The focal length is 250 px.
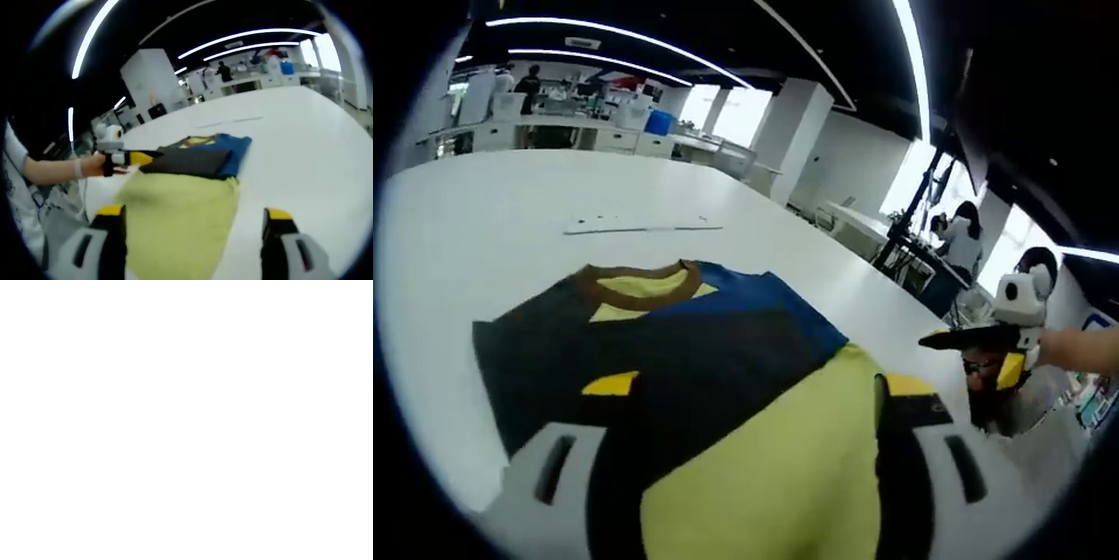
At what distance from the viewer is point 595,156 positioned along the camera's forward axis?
1.875 ft

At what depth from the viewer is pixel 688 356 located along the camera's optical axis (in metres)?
0.180

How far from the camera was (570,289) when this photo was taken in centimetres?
17.4

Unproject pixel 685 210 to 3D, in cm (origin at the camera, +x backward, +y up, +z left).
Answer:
(-46.0, 12.7, 14.2)

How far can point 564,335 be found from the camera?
138 mm

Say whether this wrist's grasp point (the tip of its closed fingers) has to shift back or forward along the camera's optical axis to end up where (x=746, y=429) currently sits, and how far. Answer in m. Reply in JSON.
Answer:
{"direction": "forward", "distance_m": 0.022}

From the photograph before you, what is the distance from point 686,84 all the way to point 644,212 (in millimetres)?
7751

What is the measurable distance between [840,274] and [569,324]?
486 mm

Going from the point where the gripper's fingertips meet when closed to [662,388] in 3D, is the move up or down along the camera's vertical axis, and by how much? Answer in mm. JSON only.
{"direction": "down", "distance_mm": 28}

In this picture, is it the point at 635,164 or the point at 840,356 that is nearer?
the point at 840,356

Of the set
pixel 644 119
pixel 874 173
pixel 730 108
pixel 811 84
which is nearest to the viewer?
pixel 644 119

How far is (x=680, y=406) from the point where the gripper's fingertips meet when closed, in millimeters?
63

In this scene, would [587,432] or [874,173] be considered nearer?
[587,432]

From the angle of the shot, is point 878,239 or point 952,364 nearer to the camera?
point 952,364

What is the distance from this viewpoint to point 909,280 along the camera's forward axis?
193.7cm

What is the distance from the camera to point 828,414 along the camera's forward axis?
0.594 feet

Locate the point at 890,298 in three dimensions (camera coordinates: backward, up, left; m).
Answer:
(-0.521, -0.061, -0.319)

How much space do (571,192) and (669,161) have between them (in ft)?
1.989

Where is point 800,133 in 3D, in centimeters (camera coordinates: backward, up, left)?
(-395.4, 257.6, -81.8)

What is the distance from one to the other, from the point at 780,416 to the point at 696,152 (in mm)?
3259

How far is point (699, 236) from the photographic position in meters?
0.385

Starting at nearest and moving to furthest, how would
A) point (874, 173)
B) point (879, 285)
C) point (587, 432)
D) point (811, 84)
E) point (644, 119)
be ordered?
point (587, 432), point (879, 285), point (644, 119), point (811, 84), point (874, 173)

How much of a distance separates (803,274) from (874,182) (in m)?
4.902

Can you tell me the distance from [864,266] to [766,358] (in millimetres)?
551

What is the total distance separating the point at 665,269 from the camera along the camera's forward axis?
0.265m

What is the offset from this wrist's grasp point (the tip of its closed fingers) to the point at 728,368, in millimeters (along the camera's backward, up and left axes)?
(-61, -25, 20)

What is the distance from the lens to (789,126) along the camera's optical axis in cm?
390.5
